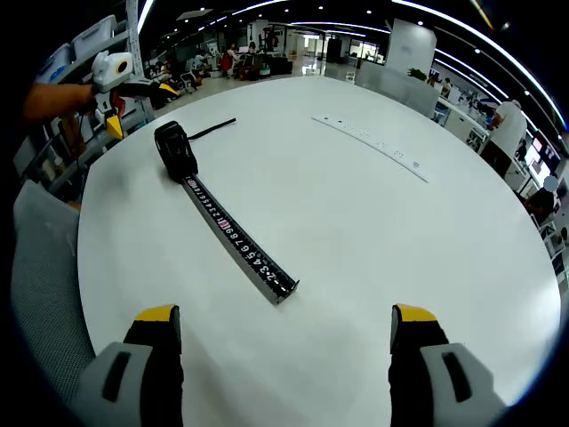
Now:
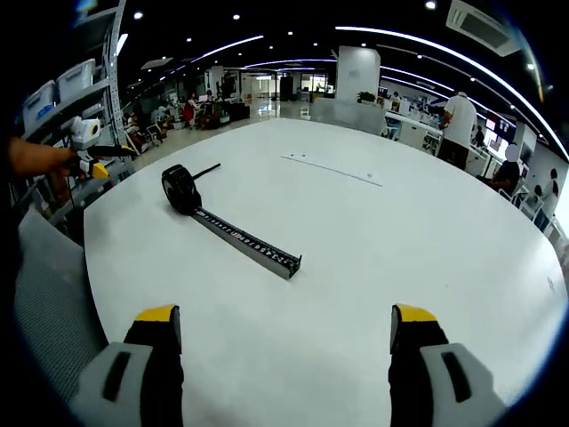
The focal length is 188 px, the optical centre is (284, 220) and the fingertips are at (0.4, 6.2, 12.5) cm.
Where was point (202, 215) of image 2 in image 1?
[192, 186]
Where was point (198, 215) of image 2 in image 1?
[189, 185]
